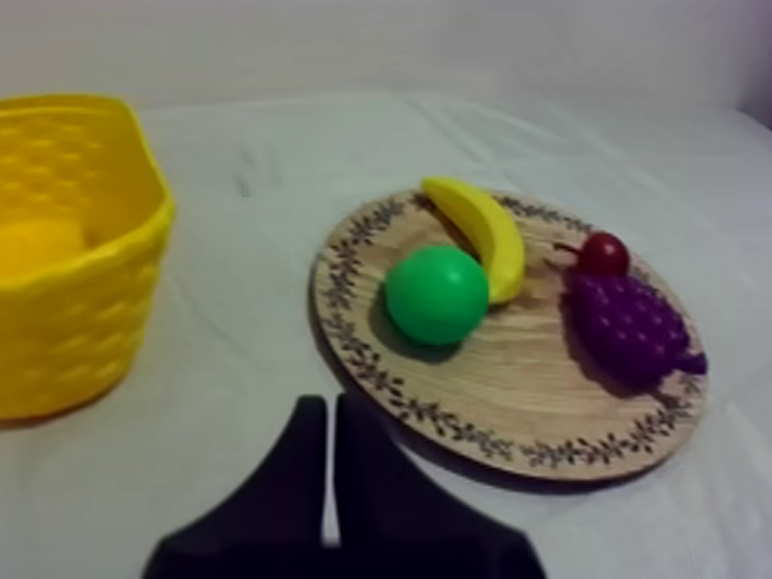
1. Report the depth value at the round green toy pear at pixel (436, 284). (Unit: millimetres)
372 millimetres
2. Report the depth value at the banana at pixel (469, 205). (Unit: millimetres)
491 millimetres
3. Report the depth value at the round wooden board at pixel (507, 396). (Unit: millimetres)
373 millimetres
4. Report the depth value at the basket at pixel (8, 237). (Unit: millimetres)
440 millimetres
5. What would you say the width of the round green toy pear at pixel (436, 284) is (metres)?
0.067 metres
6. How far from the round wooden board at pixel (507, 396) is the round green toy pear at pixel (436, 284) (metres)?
0.089 metres
